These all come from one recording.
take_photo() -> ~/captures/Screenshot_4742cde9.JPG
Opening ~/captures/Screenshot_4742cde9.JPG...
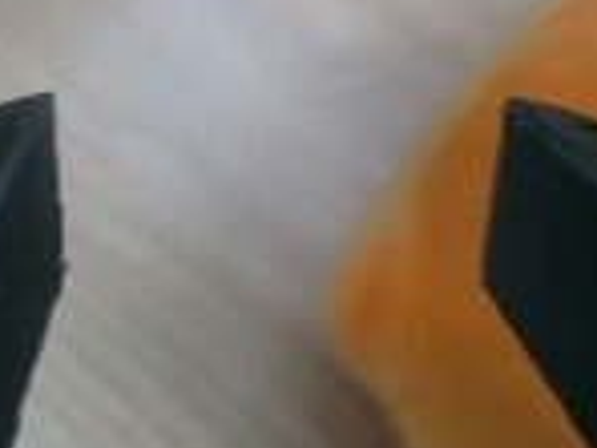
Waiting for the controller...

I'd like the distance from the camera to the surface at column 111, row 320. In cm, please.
approx. 18.7 cm
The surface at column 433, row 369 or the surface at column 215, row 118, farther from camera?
the surface at column 215, row 118
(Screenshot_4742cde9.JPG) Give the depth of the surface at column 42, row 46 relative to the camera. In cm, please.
approx. 20.1 cm
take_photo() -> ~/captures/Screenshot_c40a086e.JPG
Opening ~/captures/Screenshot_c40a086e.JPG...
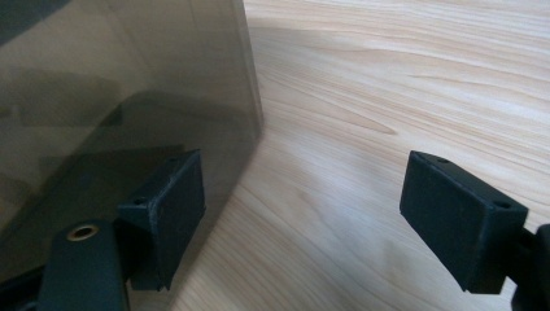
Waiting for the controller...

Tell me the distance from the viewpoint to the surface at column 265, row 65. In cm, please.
approx. 20.9 cm
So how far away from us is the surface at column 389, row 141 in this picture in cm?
approx. 15.3 cm
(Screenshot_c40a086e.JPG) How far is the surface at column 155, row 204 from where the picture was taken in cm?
approx. 6.8 cm
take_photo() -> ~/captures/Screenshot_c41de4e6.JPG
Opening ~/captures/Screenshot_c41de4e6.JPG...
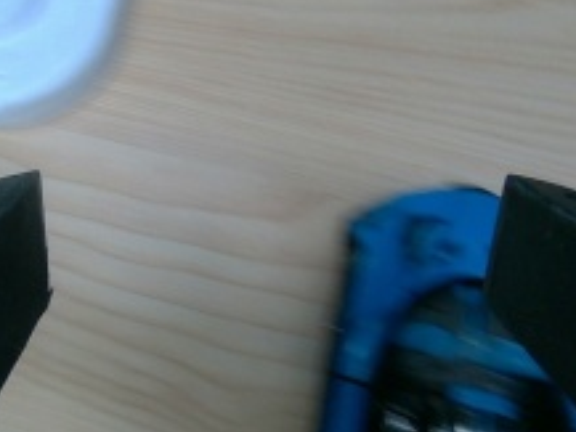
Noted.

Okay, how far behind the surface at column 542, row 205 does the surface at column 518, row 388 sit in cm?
approx. 5.0 cm
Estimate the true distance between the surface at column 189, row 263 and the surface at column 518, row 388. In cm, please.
approx. 9.5 cm
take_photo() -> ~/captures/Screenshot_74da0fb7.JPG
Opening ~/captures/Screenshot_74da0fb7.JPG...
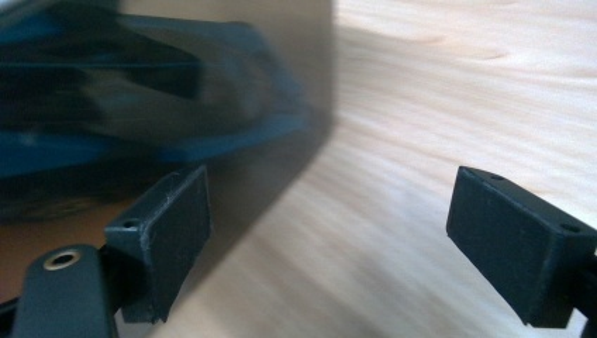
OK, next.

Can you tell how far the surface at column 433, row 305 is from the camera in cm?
approx. 12.0 cm
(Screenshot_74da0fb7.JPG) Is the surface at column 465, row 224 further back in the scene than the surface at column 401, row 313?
nope
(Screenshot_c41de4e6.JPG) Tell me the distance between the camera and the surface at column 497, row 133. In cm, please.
approx. 19.8 cm
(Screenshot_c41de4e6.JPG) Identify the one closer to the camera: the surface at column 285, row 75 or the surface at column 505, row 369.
the surface at column 505, row 369
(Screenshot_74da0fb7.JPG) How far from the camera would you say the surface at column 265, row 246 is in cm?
approx. 14.9 cm
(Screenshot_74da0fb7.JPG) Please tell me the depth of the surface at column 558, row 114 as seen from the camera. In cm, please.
approx. 16.1 cm
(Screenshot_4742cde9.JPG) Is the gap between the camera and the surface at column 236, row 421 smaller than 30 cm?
yep
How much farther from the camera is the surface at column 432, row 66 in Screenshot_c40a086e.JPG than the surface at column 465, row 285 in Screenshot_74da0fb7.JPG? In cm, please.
5.6 cm
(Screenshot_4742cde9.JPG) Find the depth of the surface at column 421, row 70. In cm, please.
approx. 21.5 cm
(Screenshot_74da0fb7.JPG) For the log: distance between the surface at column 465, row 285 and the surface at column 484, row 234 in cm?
approx. 5.3 cm
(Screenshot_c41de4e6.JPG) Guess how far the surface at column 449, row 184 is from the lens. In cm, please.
approx. 19.1 cm
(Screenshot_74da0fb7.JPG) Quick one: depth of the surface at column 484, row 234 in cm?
approx. 8.1 cm
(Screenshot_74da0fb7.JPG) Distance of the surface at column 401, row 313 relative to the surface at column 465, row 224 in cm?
approx. 5.3 cm
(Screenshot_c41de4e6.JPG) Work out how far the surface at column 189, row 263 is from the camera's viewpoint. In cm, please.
approx. 18.0 cm
